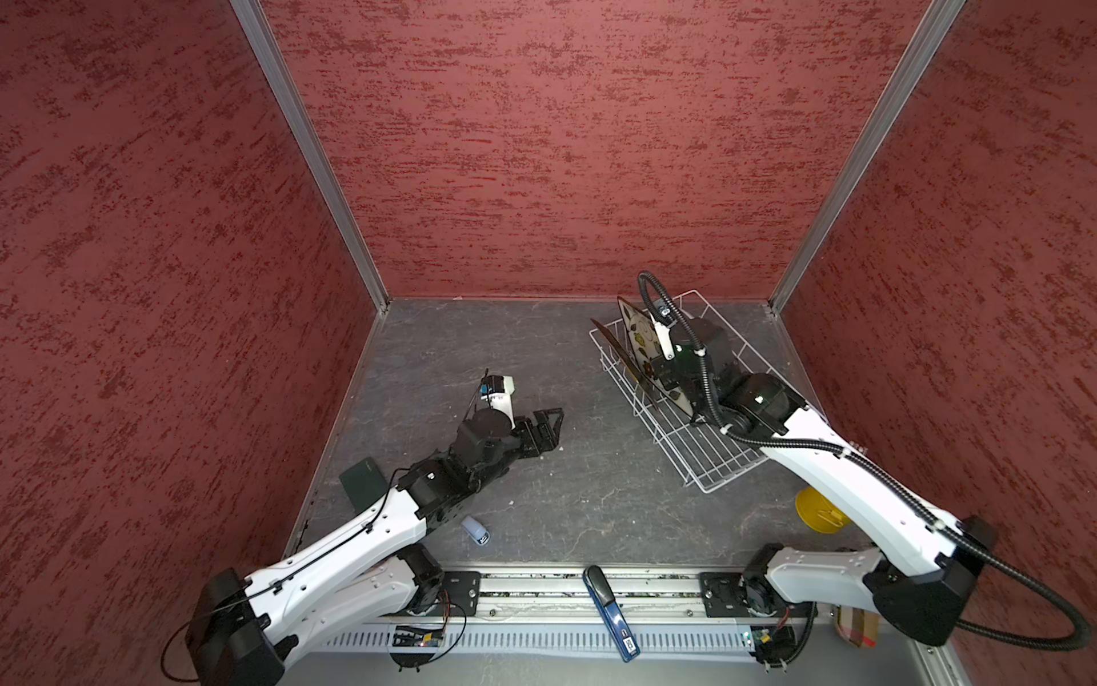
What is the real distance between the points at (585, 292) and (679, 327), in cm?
73.4
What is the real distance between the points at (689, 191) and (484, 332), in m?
0.650
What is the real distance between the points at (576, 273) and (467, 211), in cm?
35.2
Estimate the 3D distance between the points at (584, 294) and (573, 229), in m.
0.253
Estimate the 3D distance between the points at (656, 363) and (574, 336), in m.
0.538
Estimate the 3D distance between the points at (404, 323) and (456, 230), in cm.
31.9
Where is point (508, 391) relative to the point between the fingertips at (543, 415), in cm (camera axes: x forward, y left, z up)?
-7.7, 5.4, 5.4
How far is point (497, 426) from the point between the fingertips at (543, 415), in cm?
20.5
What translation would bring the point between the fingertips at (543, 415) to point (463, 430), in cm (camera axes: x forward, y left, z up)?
-21.5, 9.7, 1.9
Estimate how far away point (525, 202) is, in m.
1.021
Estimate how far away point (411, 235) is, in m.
1.107
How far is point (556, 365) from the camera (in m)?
1.106
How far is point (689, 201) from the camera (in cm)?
102.3
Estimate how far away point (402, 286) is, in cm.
125.7
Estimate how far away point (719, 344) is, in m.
0.503
